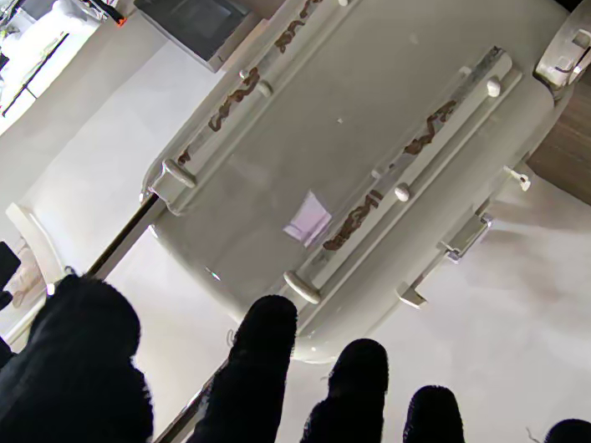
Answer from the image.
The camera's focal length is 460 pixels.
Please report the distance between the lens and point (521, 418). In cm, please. about 38.2 centimeters
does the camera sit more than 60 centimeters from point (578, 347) no
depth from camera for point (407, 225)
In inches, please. about 9.0 inches
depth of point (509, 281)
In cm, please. about 43.0 centimeters
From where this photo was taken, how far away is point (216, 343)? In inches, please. about 21.9 inches
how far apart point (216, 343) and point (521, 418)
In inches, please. about 13.4 inches
